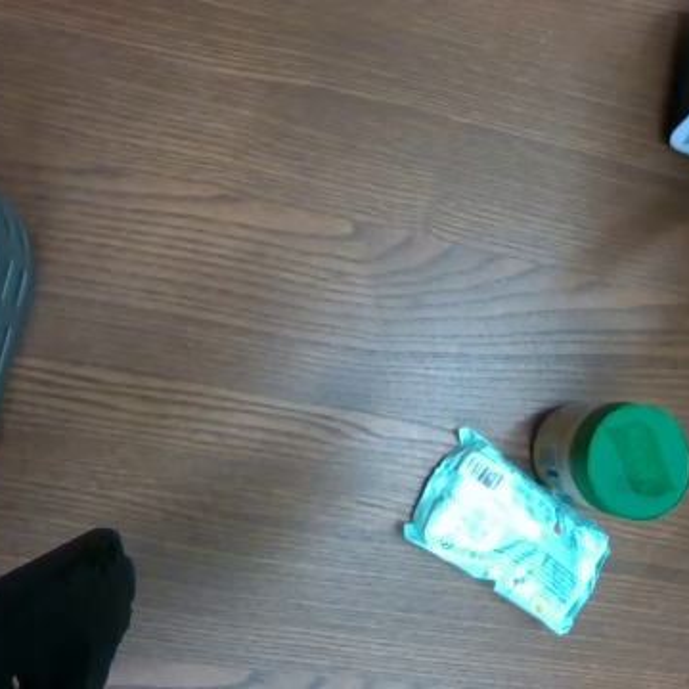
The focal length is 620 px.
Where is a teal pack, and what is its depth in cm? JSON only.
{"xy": [494, 525], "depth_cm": 38.4}
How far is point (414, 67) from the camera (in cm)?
43.2
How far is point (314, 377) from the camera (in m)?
0.396
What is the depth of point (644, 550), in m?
0.432
